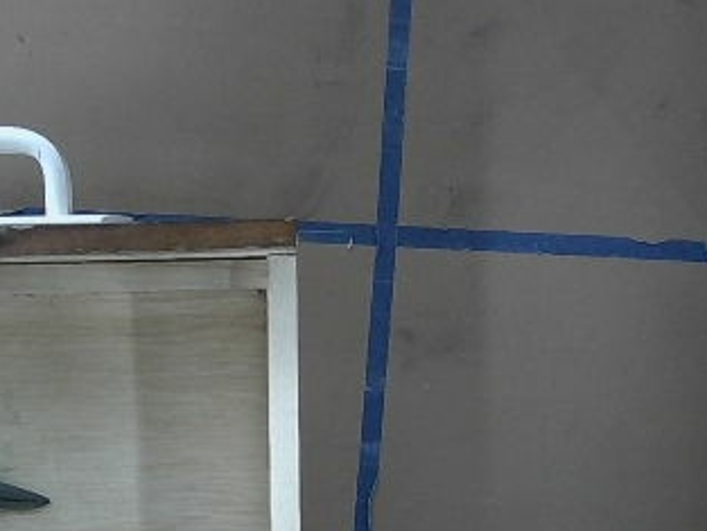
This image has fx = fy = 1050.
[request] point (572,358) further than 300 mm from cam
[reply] yes
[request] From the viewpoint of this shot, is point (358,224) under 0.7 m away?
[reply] yes
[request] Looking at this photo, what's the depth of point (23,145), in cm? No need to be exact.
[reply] 34 cm, roughly.
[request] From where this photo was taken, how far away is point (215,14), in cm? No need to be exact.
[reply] 49 cm, roughly.
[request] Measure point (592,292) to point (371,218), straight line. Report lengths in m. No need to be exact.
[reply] My estimate is 0.11 m.
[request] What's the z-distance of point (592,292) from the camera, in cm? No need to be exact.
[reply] Roughly 51 cm from the viewpoint.
